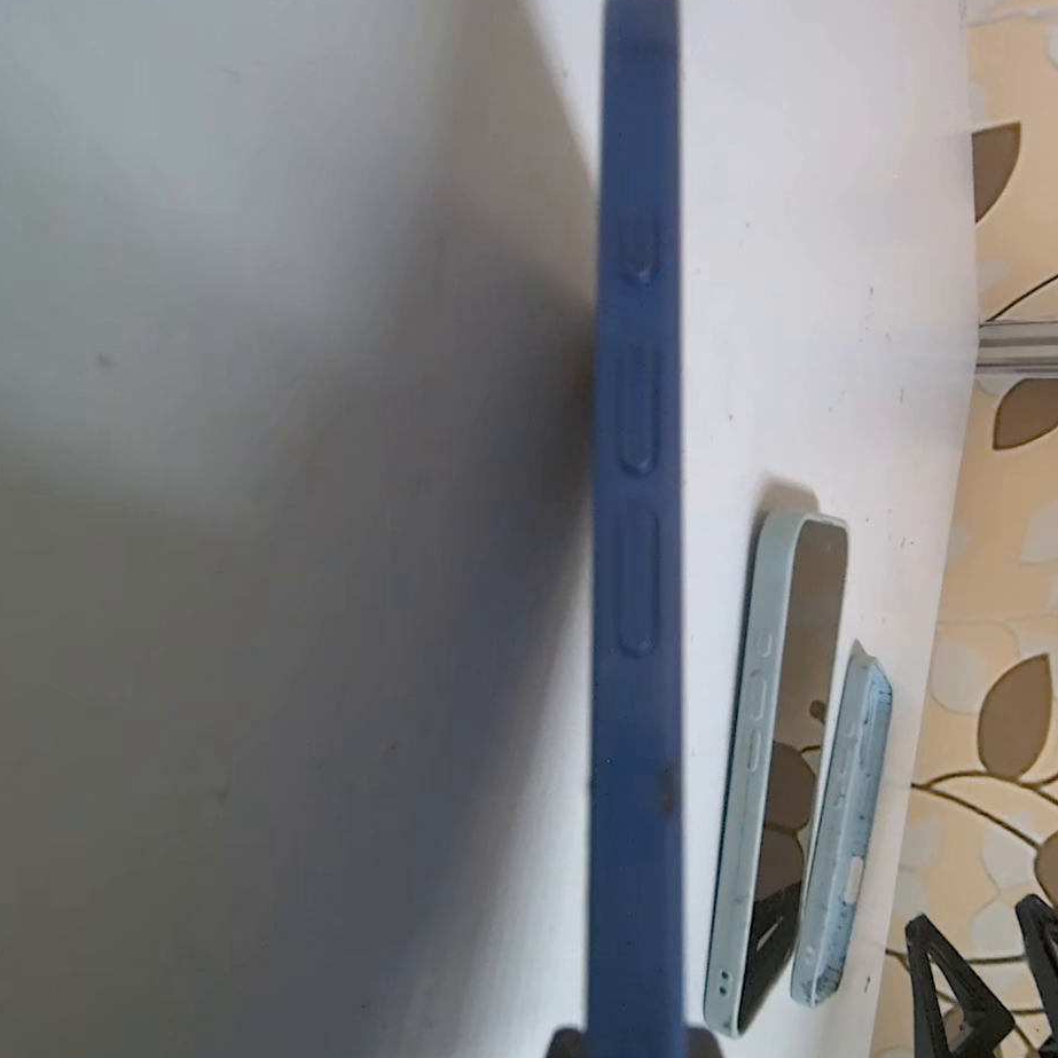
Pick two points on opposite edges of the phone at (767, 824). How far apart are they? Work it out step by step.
Actual span: about 14.5 cm
Endpoints: (742, 1031), (807, 511)
Span in the image = sqrt((807 - 742)^2 + (1031 - 511)^2) = 524 px
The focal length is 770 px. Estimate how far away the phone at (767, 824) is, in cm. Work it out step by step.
Distance = focal length * actual span / span in the image = 770 * 14.5 / 524 = 21.3 cm
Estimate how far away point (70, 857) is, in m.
0.066
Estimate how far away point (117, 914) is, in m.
0.070
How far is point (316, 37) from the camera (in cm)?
7.4
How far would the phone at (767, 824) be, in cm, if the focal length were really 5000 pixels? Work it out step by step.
Distance = focal length * actual span / span in the image = 5000 * 14.5 / 524 = 138.4 cm
